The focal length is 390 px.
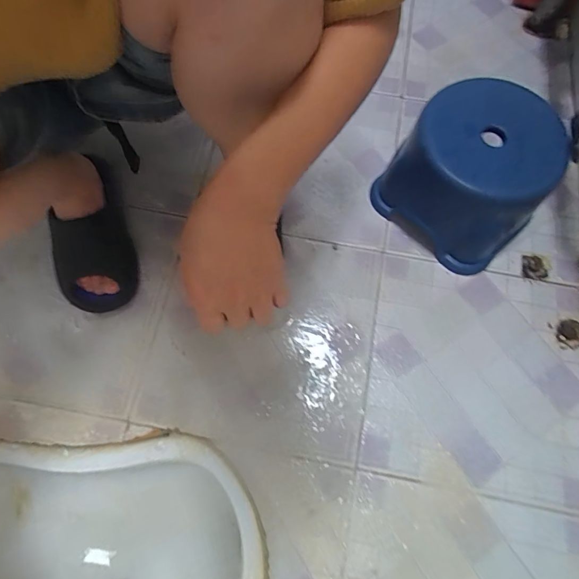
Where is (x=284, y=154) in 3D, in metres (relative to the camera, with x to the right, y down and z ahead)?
(-0.004, -0.102, 0.290)

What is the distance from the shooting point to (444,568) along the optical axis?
0.46 metres

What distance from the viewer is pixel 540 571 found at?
0.45m

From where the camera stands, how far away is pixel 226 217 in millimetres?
272

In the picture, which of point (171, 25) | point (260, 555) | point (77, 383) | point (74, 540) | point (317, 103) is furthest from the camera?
point (74, 540)

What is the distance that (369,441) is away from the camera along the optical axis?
0.50 metres

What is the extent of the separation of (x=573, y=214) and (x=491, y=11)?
1.418 ft

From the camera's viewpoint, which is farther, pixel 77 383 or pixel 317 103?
pixel 77 383

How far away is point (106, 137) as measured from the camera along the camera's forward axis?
59.4cm

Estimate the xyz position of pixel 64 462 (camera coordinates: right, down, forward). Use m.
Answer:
(-0.287, 0.220, 0.528)

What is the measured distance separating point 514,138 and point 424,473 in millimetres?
434

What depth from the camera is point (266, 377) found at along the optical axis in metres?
0.54

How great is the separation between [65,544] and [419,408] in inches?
20.97

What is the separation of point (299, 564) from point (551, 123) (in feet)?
2.03

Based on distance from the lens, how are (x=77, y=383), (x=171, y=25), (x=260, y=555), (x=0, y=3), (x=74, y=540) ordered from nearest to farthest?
(x=0, y=3)
(x=171, y=25)
(x=260, y=555)
(x=77, y=383)
(x=74, y=540)

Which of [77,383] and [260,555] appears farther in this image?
[77,383]

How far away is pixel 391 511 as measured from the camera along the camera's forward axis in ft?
1.58

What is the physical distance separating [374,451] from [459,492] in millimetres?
110

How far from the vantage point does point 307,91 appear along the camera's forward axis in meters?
0.28

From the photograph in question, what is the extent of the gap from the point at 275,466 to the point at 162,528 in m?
0.28

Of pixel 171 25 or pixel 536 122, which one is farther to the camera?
pixel 536 122

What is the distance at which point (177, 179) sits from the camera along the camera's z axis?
0.62 meters

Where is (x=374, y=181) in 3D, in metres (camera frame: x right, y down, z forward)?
(0.134, -0.171, 0.608)
